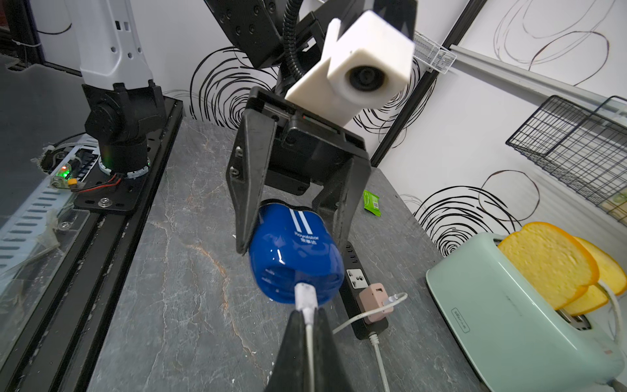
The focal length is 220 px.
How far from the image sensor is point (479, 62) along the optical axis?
0.60m

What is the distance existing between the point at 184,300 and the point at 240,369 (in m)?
0.11

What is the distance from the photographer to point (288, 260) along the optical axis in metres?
0.11

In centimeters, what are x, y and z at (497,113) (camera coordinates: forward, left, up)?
(57.3, -49.7, 20.0)

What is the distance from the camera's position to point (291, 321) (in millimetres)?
84

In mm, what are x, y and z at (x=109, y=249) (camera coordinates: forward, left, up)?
(292, 264, -68)

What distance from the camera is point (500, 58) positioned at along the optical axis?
578mm

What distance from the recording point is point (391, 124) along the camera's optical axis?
2.788ft

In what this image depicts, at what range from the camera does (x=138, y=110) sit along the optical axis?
1.012 ft

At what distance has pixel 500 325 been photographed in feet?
1.16

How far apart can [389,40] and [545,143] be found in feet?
1.90

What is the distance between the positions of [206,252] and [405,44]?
351 millimetres

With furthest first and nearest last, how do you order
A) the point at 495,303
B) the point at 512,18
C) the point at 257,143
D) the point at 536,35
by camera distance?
the point at 512,18 > the point at 536,35 > the point at 495,303 > the point at 257,143

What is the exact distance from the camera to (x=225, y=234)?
38.1 centimetres

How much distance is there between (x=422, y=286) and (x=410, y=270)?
0.04 meters

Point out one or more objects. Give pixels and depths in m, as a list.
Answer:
- electric shaver (294, 258): 0.109 m
- black power strip (356, 271): 0.402 m
- pink adapter (373, 298): 0.324 m

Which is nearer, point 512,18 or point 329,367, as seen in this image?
point 329,367

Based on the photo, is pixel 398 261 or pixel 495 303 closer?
pixel 495 303
